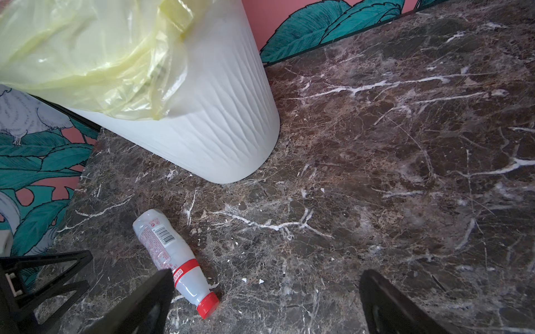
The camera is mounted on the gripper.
**In the direction the fingers point, how far is the thin translucent bag at x=93, y=54 ahead of the jaws?**
The thin translucent bag at x=93, y=54 is 9.5 centimeters ahead.

**Teleop question: on the wrist feed, do I drive up or down to aim at the thin translucent bag at x=93, y=54?**
Up.

**Does aligning the hand with the thin translucent bag at x=93, y=54 involve moving right? Answer yes or no.**
no

